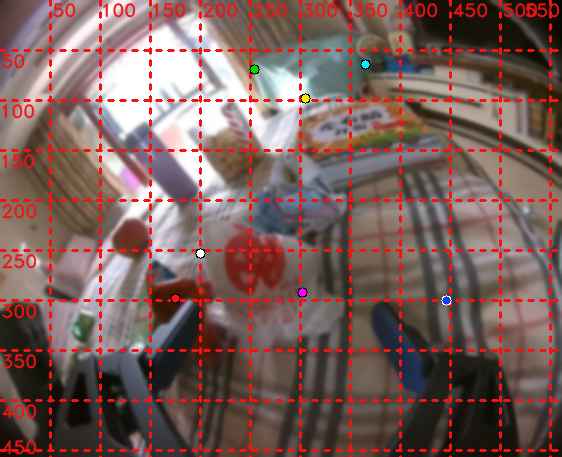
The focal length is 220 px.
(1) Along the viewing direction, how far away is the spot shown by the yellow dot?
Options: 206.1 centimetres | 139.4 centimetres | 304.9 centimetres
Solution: 139.4 centimetres
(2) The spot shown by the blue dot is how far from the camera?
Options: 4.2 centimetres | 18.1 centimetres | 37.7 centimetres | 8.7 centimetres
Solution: 8.7 centimetres
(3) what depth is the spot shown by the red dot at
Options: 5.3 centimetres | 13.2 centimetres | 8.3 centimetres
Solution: 13.2 centimetres
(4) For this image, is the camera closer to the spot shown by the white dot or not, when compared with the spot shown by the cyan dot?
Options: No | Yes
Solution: Yes
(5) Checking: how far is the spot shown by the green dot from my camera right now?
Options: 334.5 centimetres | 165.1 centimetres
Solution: 165.1 centimetres
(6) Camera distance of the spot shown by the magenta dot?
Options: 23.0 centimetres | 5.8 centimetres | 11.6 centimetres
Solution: 11.6 centimetres
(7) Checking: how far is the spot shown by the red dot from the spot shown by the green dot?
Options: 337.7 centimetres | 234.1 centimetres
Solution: 234.1 centimetres
